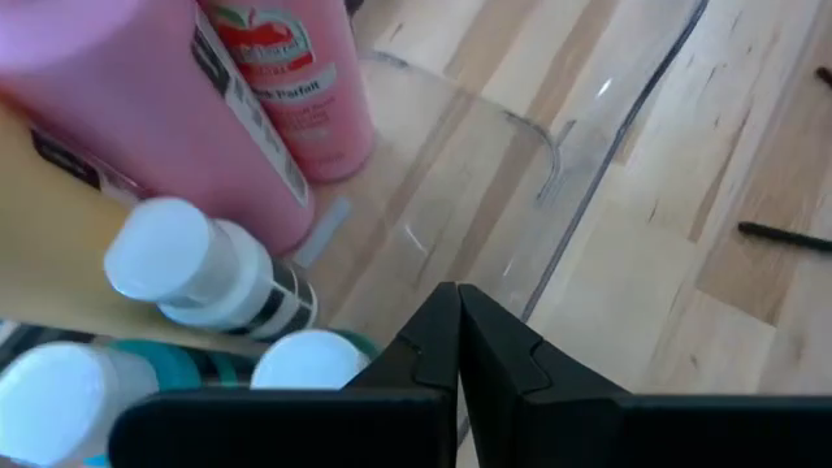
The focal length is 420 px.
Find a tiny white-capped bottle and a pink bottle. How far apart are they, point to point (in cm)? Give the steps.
Tiny white-capped bottle: at (186, 261), depth ≈ 10.6 cm
Pink bottle: at (120, 72), depth ≈ 9.2 cm
Gap in the image plane ≈ 4.3 cm
Depth gap = 10.6 - 9.2 = 1.4 cm
Straight-line distance = sqrt(gap in the image plane^2 + depth gap^2) = sqrt(4.3^2 + 1.4^2) = 4.5 cm
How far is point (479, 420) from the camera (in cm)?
8.2
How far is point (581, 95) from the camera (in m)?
0.238
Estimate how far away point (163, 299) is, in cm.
10.6
